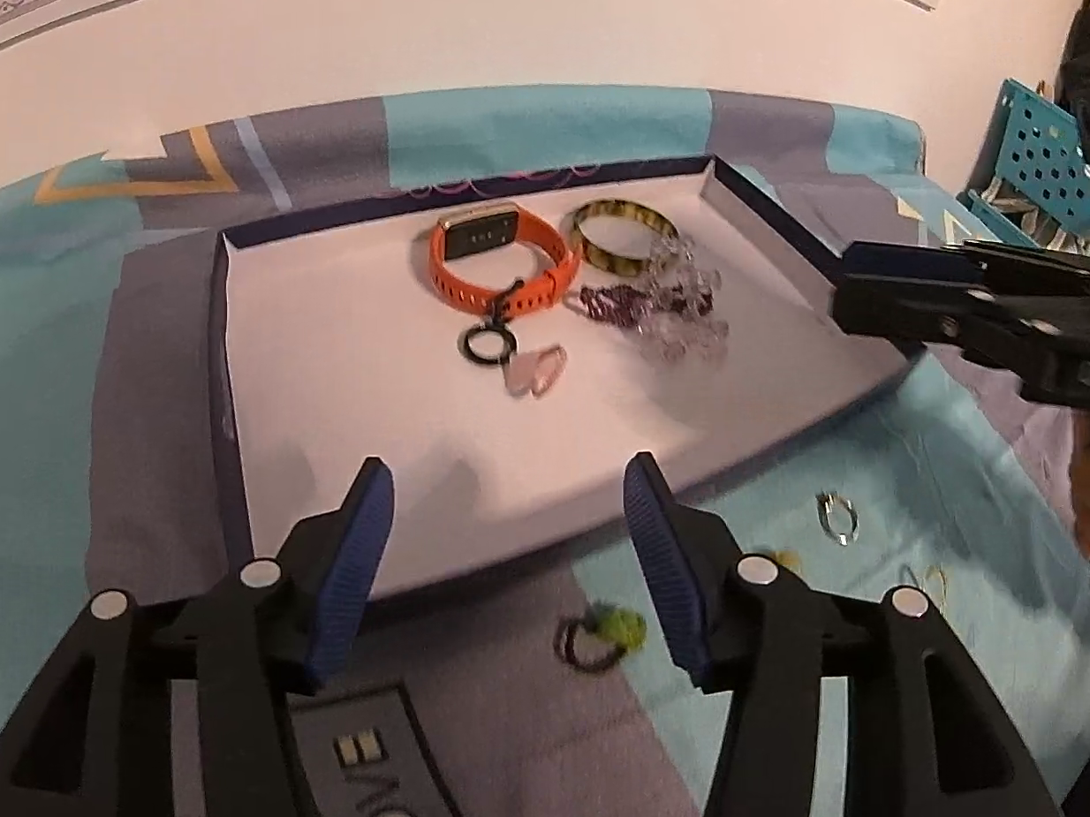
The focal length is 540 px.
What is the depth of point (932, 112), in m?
0.505
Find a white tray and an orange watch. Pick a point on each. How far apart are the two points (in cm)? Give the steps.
White tray: at (347, 363), depth ~ 21.5 cm
Orange watch: at (499, 223), depth ~ 26.6 cm
Difference across the image ~ 9.0 cm
Depth difference = 26.6 - 21.5 = 5.1 cm
Distance = sqrt(difference across the image**2 + depth difference**2) = sqrt(9.0**2 + 5.1**2) = 10.3 cm
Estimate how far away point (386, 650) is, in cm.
13.9
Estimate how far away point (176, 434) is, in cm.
18.2
